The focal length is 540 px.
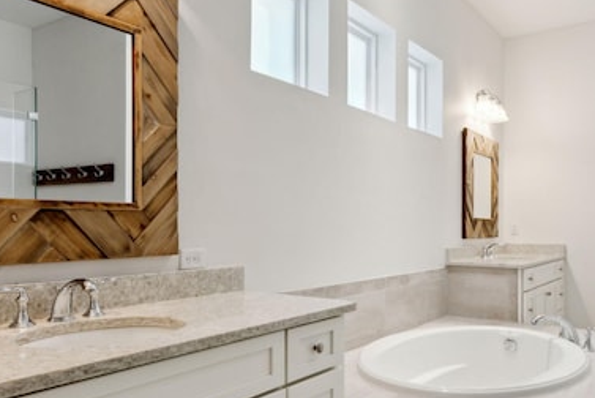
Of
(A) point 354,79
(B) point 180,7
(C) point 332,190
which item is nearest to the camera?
(B) point 180,7

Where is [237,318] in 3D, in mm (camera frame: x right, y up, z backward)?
(-157, -314, -1396)

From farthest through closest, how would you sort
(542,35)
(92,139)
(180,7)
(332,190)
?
(542,35) > (332,190) > (180,7) > (92,139)

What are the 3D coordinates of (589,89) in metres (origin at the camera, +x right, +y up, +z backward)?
(2.40, 0.89, -4.47)

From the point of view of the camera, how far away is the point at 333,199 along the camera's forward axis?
2602 millimetres

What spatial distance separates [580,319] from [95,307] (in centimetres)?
417

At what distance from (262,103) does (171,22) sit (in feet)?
1.67

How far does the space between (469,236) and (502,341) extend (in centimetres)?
117

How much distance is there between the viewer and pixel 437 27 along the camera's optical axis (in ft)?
12.0

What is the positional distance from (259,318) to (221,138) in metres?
0.85

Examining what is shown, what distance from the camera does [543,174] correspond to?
4638mm

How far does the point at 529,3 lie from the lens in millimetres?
4196

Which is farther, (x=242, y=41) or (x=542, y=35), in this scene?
(x=542, y=35)

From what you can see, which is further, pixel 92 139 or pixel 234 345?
pixel 92 139

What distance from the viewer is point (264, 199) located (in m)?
2.19

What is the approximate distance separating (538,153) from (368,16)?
249 cm

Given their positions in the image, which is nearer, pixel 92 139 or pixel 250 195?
pixel 92 139

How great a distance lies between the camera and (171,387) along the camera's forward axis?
1.10 meters

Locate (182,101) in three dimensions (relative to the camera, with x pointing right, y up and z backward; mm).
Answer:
(-392, 327, -1887)

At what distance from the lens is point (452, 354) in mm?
2961

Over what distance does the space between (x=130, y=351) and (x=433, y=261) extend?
2.76 m

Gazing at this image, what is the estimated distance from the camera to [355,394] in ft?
6.59

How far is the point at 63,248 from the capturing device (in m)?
1.50
